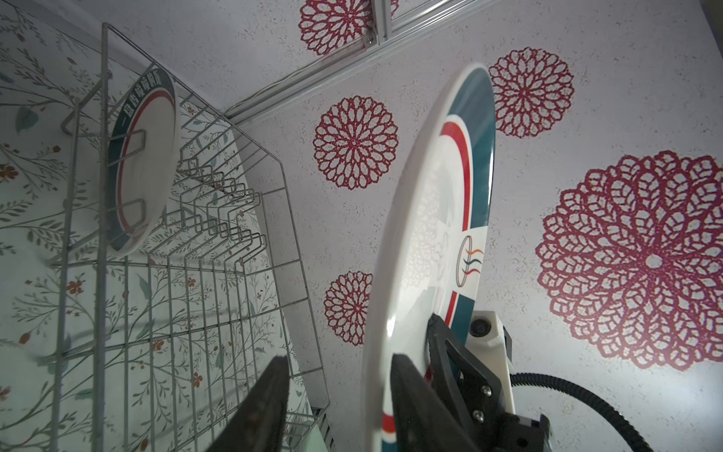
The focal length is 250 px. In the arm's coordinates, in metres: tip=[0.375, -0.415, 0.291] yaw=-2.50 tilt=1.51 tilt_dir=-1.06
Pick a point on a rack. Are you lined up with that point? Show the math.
Rack: pixel (196, 274)
Where the gripper would land, going straight down: left of the picture
Error right in the picture ≈ 0.090 m
Error up in the picture ≈ 0.240 m
Picture right, in the arm's axes = (cos(yaw), sin(yaw)) = (cos(-2.50), sin(-2.50)) = (-0.801, -0.598)
Picture up, in the arm's axes = (-sin(yaw), cos(yaw)) = (0.598, -0.801)
Move = error right × picture right + error up × picture up = 0.090 × (-0.801, -0.598) + 0.240 × (0.598, -0.801) = (0.071, -0.246) m
Goal = tip + move = (0.375, -0.415) + (0.071, -0.246) = (0.446, -0.661) m
Length of the move = √(0.071² + (-0.246)²) = 0.256 m
Lined up (within 0.02 m)? 0.256 ≥ 0.02, so no
